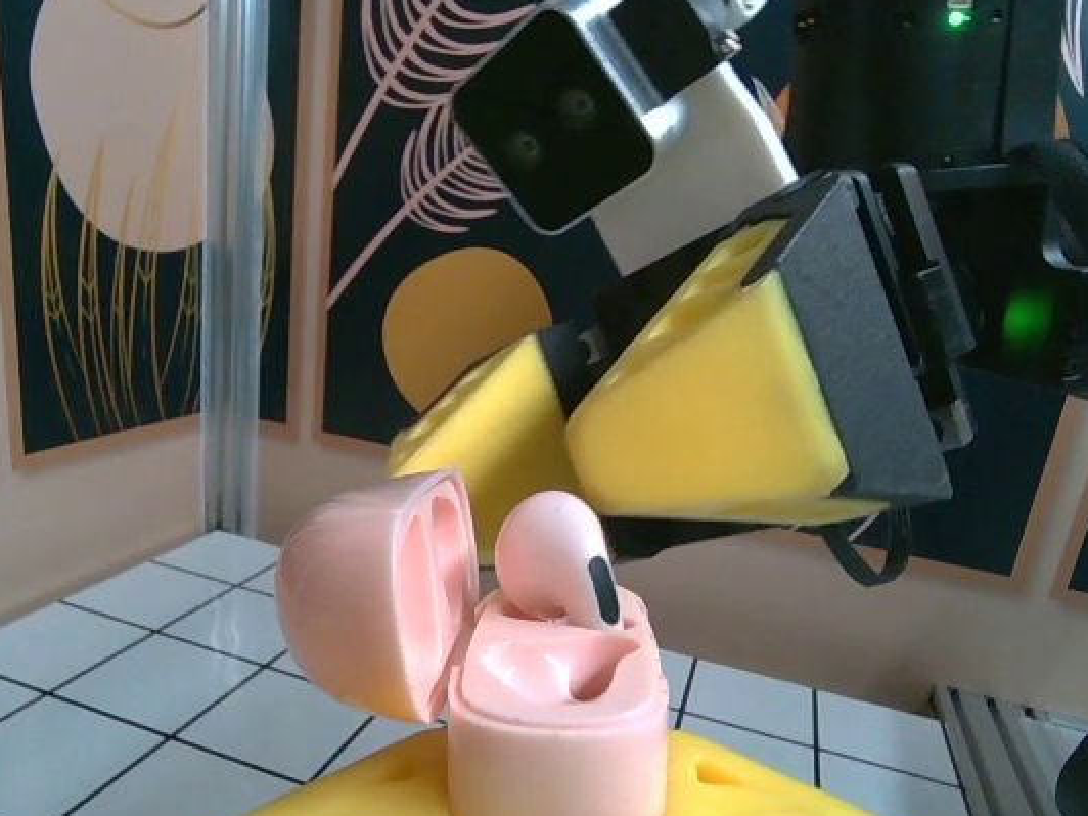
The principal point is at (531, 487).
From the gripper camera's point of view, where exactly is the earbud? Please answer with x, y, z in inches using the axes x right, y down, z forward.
0.1, 0.3, 3.5
